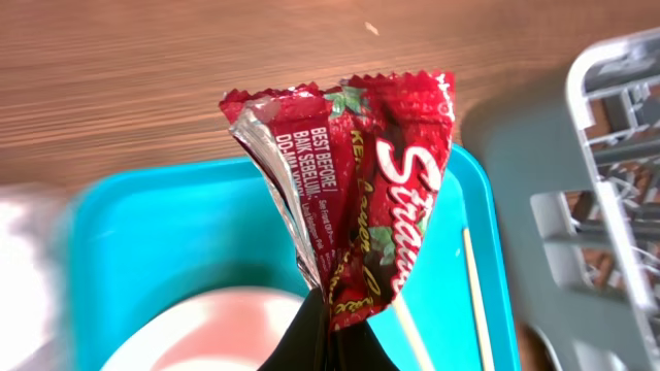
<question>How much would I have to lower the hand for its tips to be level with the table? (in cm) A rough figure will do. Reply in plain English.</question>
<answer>To bring its tips level with the table, the hand must descend 16 cm.</answer>
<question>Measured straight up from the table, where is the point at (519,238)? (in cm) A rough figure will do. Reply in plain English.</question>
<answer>Relative to the table, the height of the point at (519,238) is 3 cm.</answer>
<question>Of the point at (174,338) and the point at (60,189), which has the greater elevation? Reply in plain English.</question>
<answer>The one that's higher is the point at (174,338).</answer>
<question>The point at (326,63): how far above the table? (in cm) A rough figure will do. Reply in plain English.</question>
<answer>Measured up from the table, the point at (326,63) is at 0 cm.</answer>
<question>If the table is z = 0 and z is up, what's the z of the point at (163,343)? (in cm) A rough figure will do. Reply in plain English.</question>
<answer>Measured up from the table, the point at (163,343) is at 3 cm.</answer>
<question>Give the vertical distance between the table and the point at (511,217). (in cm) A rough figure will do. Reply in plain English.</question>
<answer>Measured up from the table, the point at (511,217) is at 3 cm.</answer>
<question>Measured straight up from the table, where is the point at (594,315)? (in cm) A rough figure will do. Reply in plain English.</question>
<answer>Relative to the table, the height of the point at (594,315) is 8 cm.</answer>
